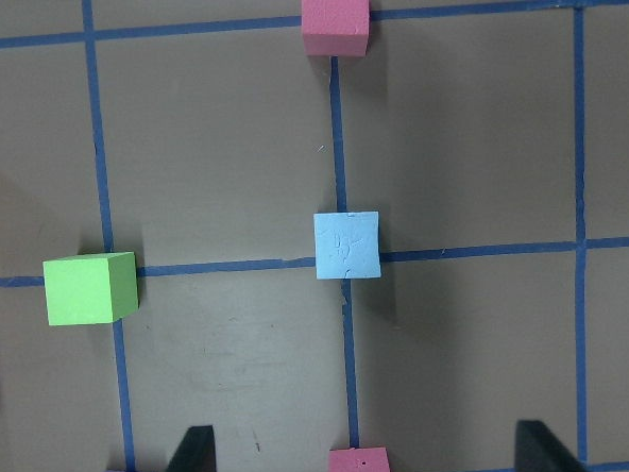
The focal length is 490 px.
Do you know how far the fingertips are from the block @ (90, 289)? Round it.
about 14 in
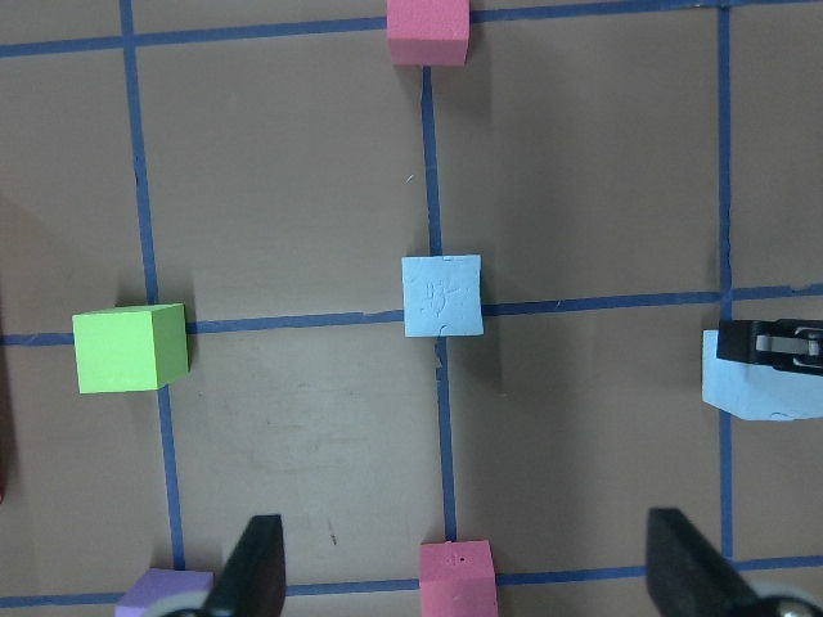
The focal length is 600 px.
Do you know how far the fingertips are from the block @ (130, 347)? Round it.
about 14 in
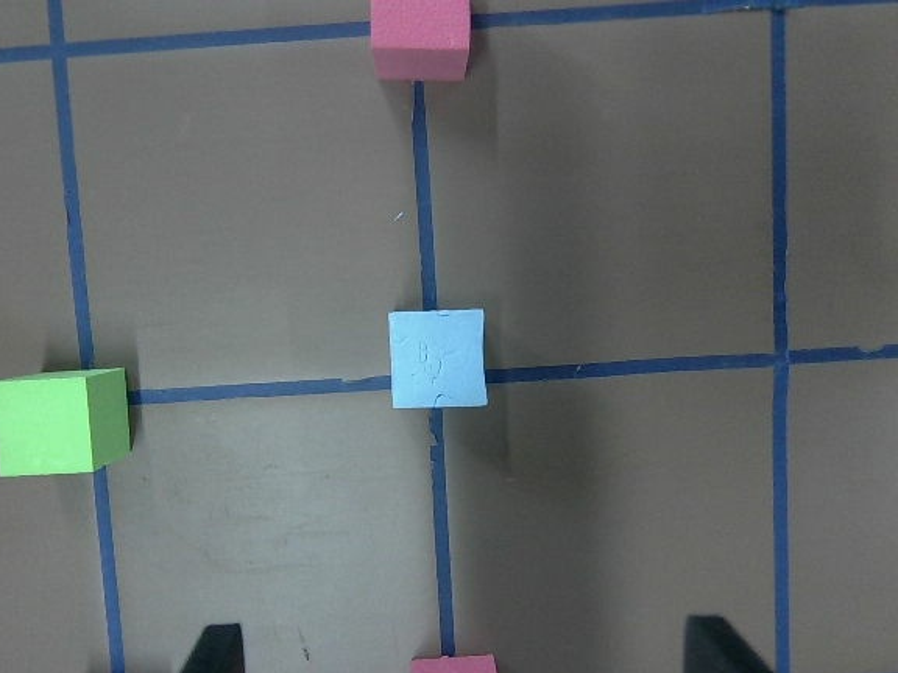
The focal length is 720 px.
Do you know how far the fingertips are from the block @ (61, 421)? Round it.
about 14 in
